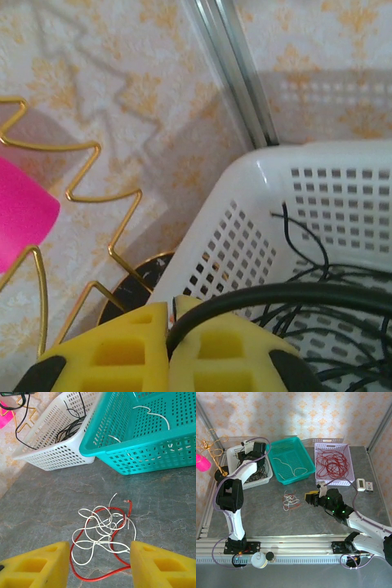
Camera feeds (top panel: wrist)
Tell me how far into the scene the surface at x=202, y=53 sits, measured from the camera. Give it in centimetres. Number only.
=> 38.9
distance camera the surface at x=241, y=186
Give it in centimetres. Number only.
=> 27.2
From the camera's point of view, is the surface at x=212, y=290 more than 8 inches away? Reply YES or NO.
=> YES.
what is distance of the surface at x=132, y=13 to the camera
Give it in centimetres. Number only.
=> 32.1
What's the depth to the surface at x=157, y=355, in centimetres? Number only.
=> 6.2
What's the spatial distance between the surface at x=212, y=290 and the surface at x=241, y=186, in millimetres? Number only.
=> 87
